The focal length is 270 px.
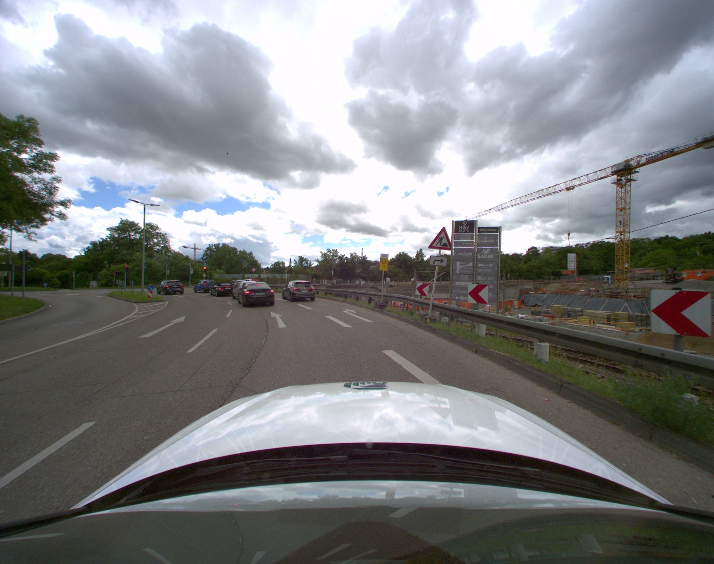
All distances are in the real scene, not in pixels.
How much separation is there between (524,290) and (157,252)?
96650 millimetres

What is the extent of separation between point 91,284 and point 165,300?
1946 inches

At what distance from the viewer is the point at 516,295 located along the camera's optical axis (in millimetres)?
77428

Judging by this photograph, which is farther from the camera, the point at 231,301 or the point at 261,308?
the point at 231,301

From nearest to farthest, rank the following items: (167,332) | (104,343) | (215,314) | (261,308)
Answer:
(104,343)
(167,332)
(215,314)
(261,308)

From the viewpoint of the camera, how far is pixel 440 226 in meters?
8.99

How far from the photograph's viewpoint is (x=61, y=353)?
19.9ft

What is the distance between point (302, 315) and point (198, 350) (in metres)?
5.97

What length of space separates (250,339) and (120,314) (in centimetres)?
1084

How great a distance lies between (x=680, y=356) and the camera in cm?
2801

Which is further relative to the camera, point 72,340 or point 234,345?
point 72,340

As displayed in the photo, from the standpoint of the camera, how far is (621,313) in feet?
139

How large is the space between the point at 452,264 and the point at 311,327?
4.97 meters

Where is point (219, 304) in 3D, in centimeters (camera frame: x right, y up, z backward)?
(-976, -162, -1826)

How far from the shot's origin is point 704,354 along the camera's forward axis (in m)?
27.5

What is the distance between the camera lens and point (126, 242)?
56.5m

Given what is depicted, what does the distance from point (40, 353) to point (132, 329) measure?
289 cm

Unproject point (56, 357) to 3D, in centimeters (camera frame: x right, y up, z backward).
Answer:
(-652, -164, -571)

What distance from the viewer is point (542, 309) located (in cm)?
6432

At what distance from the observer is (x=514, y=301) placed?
222ft

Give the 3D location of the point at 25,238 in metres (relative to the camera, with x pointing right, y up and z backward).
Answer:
(-26.82, 3.30, -21.30)

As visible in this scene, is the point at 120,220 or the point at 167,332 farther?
the point at 120,220

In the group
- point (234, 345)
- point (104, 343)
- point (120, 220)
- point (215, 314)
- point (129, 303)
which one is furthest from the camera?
point (120, 220)
